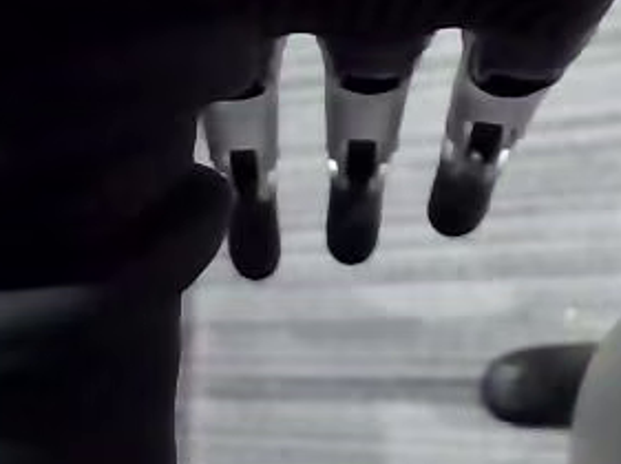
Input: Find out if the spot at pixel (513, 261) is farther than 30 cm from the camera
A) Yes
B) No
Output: A) Yes
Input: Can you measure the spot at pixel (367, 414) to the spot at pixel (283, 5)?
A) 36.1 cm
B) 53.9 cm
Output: B) 53.9 cm
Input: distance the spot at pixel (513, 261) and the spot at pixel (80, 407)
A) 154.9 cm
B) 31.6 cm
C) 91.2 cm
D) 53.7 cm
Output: D) 53.7 cm
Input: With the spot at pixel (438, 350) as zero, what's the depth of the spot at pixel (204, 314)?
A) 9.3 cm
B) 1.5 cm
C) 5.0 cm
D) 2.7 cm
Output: A) 9.3 cm
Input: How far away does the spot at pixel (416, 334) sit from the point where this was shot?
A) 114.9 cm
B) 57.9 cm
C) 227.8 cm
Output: B) 57.9 cm
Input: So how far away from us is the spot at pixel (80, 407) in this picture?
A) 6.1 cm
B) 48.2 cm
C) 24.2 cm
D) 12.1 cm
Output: A) 6.1 cm
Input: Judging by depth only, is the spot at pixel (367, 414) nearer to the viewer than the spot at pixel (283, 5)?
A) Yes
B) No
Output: B) No
